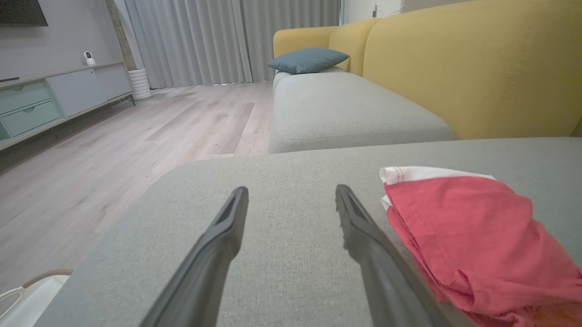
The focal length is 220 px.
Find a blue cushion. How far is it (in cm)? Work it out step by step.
Pixel: (309, 58)
Opposite edges: (267, 64), (349, 57)
Size in pixels = √((349 - 267)² + (64 - 57)²) = 82 px
Real size ≈ 65.3 cm
Depth = focal length × real size / size in pixels = 220 × 65.3 / 82 = 175.2 cm
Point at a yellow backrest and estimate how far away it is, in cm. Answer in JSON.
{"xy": [454, 67], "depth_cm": 68.7}
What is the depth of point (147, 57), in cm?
335.1
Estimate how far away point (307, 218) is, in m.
0.290
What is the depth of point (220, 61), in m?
3.412
